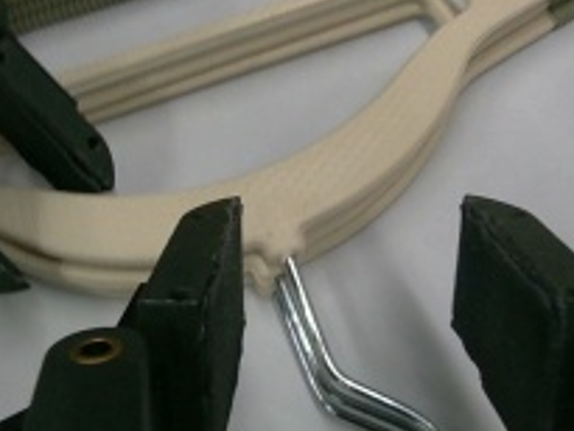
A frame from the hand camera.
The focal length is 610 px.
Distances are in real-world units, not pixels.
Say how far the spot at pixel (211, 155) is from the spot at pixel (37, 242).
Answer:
Roughly 4.9 cm in a straight line.
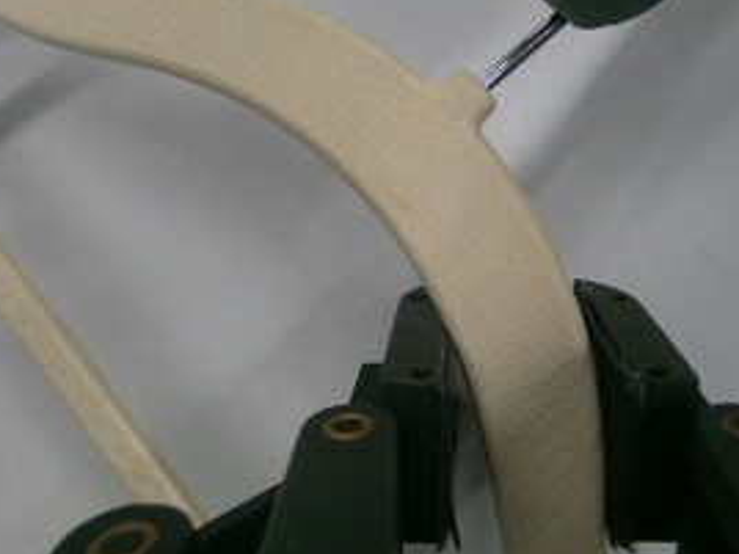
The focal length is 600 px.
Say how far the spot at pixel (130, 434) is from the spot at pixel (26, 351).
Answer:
Roughly 3.6 cm in a straight line.
